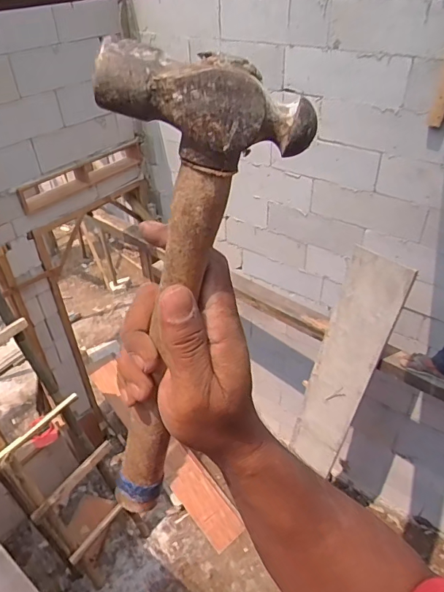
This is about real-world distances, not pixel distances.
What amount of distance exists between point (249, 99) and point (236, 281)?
256.4 cm

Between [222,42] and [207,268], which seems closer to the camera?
[207,268]

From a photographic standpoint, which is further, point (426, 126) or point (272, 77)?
point (272, 77)

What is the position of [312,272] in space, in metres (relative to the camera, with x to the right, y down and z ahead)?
(0.597, -0.152, 2.878)

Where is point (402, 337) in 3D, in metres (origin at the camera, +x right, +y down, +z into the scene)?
(1.080, 0.247, 2.608)

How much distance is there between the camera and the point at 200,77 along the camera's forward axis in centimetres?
18.3

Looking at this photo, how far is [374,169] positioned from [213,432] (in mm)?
2265

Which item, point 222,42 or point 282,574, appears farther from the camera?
point 222,42

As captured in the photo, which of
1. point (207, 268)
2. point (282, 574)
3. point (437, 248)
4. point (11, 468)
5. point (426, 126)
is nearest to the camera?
point (207, 268)

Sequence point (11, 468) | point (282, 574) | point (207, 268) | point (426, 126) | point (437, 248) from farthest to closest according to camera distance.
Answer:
point (11, 468)
point (437, 248)
point (426, 126)
point (282, 574)
point (207, 268)

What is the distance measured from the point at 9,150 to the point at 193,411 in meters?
2.586

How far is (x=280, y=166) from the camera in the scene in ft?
8.477

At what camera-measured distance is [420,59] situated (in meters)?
1.790

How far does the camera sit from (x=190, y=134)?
7.70 inches

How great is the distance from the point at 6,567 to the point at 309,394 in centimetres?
179.3

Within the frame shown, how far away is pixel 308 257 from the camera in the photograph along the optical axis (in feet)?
9.217

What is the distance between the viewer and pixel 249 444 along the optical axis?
0.945ft

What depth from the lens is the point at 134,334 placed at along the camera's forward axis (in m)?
0.265

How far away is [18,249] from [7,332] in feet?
2.183

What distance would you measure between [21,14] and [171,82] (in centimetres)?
256.0

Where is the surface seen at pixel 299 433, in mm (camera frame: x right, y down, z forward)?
(504, 892, 2817)

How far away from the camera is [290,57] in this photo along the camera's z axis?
2159mm

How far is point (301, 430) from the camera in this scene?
2811 millimetres
